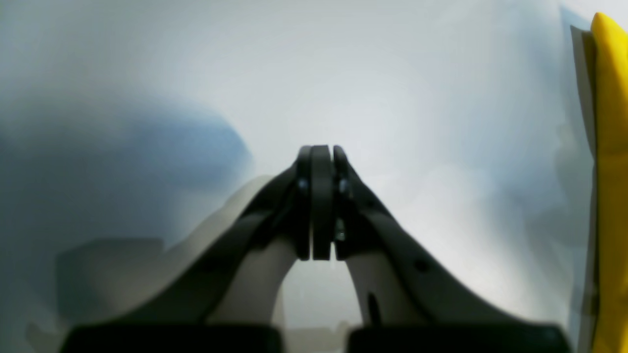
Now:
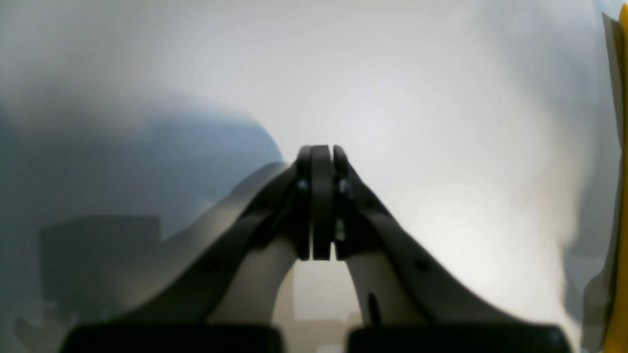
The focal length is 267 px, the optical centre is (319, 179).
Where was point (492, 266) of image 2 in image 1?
[472, 270]
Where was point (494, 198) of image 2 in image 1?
[471, 205]
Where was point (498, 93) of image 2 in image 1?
[471, 106]
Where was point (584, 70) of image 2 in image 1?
[555, 80]
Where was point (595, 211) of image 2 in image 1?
[573, 214]
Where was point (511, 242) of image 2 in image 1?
[490, 246]
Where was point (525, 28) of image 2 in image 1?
[494, 44]
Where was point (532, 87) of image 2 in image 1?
[504, 99]
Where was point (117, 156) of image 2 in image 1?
[119, 175]
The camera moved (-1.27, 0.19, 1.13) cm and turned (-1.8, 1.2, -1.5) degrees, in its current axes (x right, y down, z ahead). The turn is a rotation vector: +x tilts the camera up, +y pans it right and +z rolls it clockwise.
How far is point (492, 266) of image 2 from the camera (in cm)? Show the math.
Match in image 1: (472, 270)
Lens distortion: small
Without the rotation = (472, 270) rotated by (1.8, -1.2, 1.5) degrees = (461, 264)
Shift in x = 461 − 492 = -31 px
Pixels from centre = 461 − 319 = 142 px
Depth = (focal length × move right − pixels from centre × move ahead) ÷ shift = (267 × (-1.27) − 142 × 1.13) ÷ (-31) = (-339.09 − 160.46) ÷ (-31) = -499.55 ÷ (-31) = 16.1 cm
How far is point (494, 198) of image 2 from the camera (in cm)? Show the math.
Match in image 1: (471, 205)
Lens distortion: small
Without the rotation = (471, 205) rotated by (1.8, -1.2, 1.5) degrees = (463, 200)
Shift in x = 463 − 494 = -31 px
Pixels from centre = 463 − 319 = 144 px
Depth = (focal length × move right − pixels from centre × move ahead) ÷ shift = (267 × (-1.27) − 144 × 1.13) ÷ (-31) = (-339.09 − 162.72) ÷ (-31) = -501.81 ÷ (-31) = 16.2 cm
